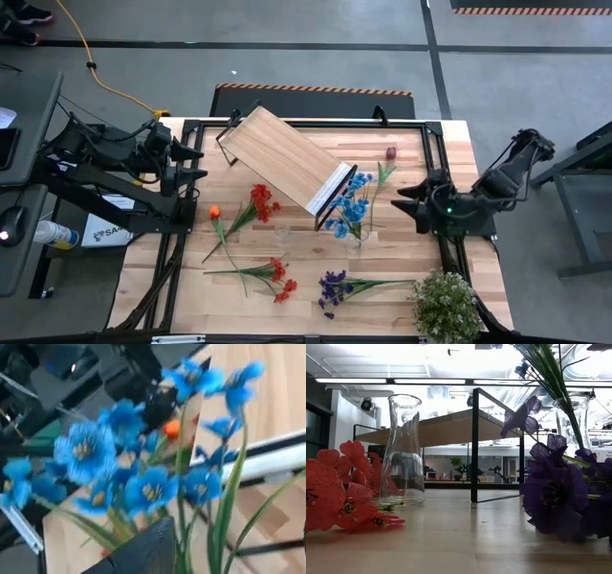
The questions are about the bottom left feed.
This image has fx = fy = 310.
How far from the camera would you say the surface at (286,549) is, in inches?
14.9 inches
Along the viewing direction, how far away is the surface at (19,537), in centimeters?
81.3 centimeters
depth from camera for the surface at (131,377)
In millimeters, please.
718 millimeters
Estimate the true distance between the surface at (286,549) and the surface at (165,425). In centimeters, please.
44.3 centimeters
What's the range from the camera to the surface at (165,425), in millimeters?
749 millimeters
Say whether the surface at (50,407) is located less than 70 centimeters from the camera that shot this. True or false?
False
